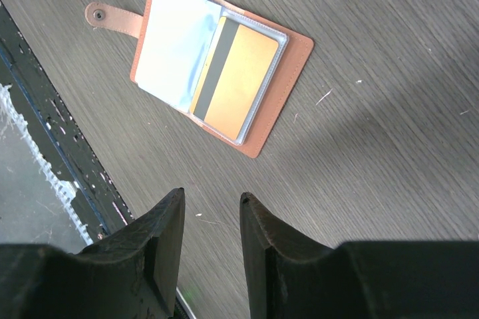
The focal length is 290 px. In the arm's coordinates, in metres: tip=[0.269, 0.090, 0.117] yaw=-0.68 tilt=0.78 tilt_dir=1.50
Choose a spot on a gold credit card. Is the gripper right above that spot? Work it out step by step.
Gold credit card: pixel (242, 51)
Spot straight below the gripper: (276, 155)
Error right in the image ≈ -0.026 m
Error up in the image ≈ 0.082 m
Image right, in the arm's axes = (cos(yaw), sin(yaw)) = (cos(-0.68), sin(-0.68)) = (0.778, -0.629)
Image up, in the arm's axes = (-sin(yaw), cos(yaw)) = (0.629, 0.778)
Move = error right · image right + error up · image up = -0.026 · (0.778, -0.629) + 0.082 · (0.629, 0.778) = (0.031, 0.080) m
Target = tip + move = (0.269, 0.090) + (0.031, 0.080) = (0.300, 0.170) m
Distance to move = √(0.031² + 0.080²) = 0.086 m
Lined up (within 0.02 m)? 0.086 ≥ 0.02, so no
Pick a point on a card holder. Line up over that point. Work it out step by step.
Card holder: pixel (123, 21)
Spot straight below the gripper: (276, 155)
Error right in the image ≈ -0.158 m
Error up in the image ≈ 0.117 m
Image right, in the arm's axes = (cos(yaw), sin(yaw)) = (cos(-0.68), sin(-0.68)) = (0.778, -0.629)
Image up, in the arm's axes = (-sin(yaw), cos(yaw)) = (0.629, 0.778)
Move = error right · image right + error up · image up = -0.158 · (0.778, -0.629) + 0.117 · (0.629, 0.778) = (-0.049, 0.190) m
Target = tip + move = (0.269, 0.090) + (-0.049, 0.190) = (0.220, 0.280) m
Distance to move = √((-0.049)² + 0.190²) = 0.196 m
Already lined up (within 0.02 m)? 0.196 ≥ 0.02, so no
